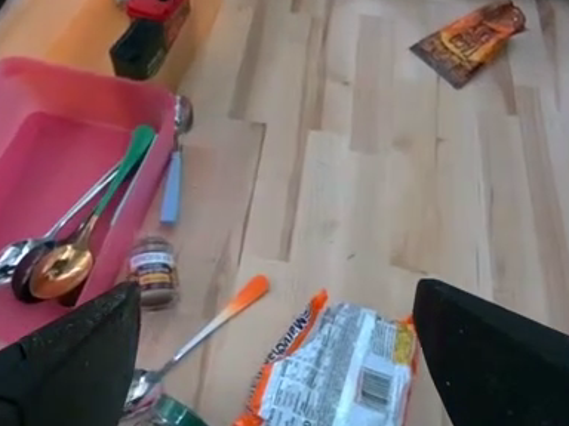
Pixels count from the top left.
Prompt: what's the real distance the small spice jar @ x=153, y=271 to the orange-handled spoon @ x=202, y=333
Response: 0.066 meters.

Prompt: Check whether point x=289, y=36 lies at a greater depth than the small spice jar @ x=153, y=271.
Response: Yes.

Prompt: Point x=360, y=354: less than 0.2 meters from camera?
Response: No.

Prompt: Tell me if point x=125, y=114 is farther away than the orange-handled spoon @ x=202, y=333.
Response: Yes.

